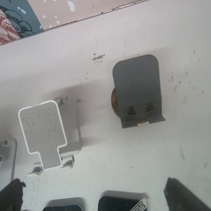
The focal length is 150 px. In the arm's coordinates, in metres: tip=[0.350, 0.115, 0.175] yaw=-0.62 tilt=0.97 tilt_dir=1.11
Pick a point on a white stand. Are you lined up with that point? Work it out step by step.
White stand: pixel (43, 134)
Going straight down, the gripper lands at: (118, 185)
Offset right in the image ≈ -0.100 m
Offset up in the image ≈ 0.064 m
Image right, in the arm's axes = (cos(yaw), sin(yaw)) = (cos(-0.62), sin(-0.62)) = (0.814, -0.581)
Image up, in the arm's axes = (-sin(yaw), cos(yaw)) = (0.581, 0.814)
Move = offset right × image right + offset up × image up = -0.100 × (0.814, -0.581) + 0.064 × (0.581, 0.814) = (-0.044, 0.110) m
Goal = tip + move = (0.350, 0.115) + (-0.044, 0.110) = (0.306, 0.225) m
Distance to move = √((-0.044)² + 0.110²) = 0.118 m
Lined up (within 0.02 m)? 0.118 ≥ 0.02, so no
